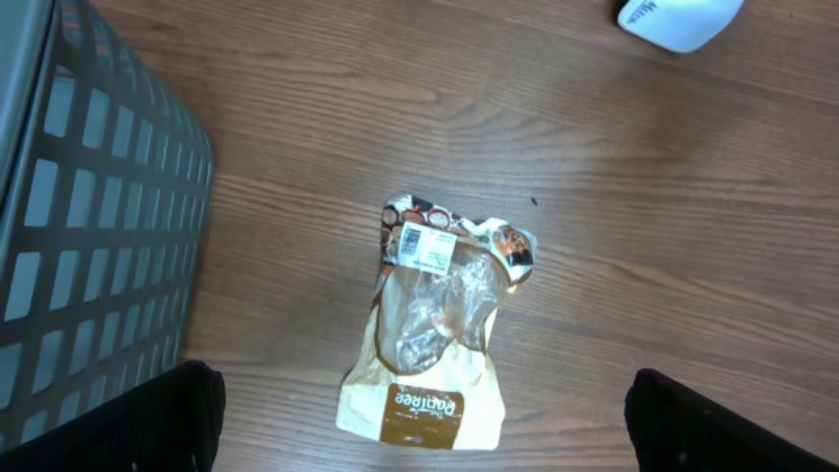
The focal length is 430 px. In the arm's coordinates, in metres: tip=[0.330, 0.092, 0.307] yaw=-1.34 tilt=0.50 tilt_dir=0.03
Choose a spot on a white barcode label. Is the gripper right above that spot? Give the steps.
White barcode label: at (426, 244)
Spot straight below the gripper: (386, 285)
Error right in the picture: about 0.034 m
Error up in the picture: about 0.037 m
Picture right, in the arm's axes = (cos(yaw), sin(yaw)) = (cos(-1.34), sin(-1.34)) = (0.229, -0.973)
Picture up, in the arm's axes = (-sin(yaw), cos(yaw)) = (0.973, 0.229)
Move = error right * picture right + error up * picture up = 0.034 * (0.229, -0.973) + 0.037 * (0.973, 0.229) = (0.044, -0.025) m
New position = tip + move = (0.330, 0.092) + (0.044, -0.025) = (0.374, 0.067) m
Distance to move = sqrt(0.044^2 + (-0.025)^2) = 0.051 m
Lined up (within 0.02 m)? 0.051 >= 0.02, so no
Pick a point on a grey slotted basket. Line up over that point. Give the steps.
Grey slotted basket: at (106, 152)
Spot straight below the gripper: (386, 285)
Error right in the picture: about -0.141 m
Error up in the picture: about 0.078 m
Picture right, in the arm's axes = (cos(yaw), sin(yaw)) = (cos(-1.34), sin(-1.34)) = (0.229, -0.973)
Picture up, in the arm's axes = (-sin(yaw), cos(yaw)) = (0.973, 0.229)
Move = error right * picture right + error up * picture up = -0.141 * (0.229, -0.973) + 0.078 * (0.973, 0.229) = (0.044, 0.155) m
New position = tip + move = (0.330, 0.092) + (0.044, 0.155) = (0.374, 0.247) m
Distance to move = sqrt(0.044^2 + 0.155^2) = 0.161 m
Already lined up (within 0.02 m)? 0.161 >= 0.02, so no
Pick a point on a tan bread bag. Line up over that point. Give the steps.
Tan bread bag: at (421, 395)
Spot straight below the gripper: (386, 285)
Error right in the picture: about 0.031 m
Error up in the picture: about -0.095 m
Picture right, in the arm's axes = (cos(yaw), sin(yaw)) = (cos(-1.34), sin(-1.34)) = (0.229, -0.973)
Picture up, in the arm's axes = (-sin(yaw), cos(yaw)) = (0.973, 0.229)
Move = error right * picture right + error up * picture up = 0.031 * (0.229, -0.973) + (-0.095) * (0.973, 0.229) = (-0.085, -0.052) m
New position = tip + move = (0.330, 0.092) + (-0.085, -0.052) = (0.245, 0.040) m
Distance to move = sqrt((-0.085)^2 + (-0.052)^2) = 0.100 m
Already lined up (within 0.02 m)? 0.100 >= 0.02, so no
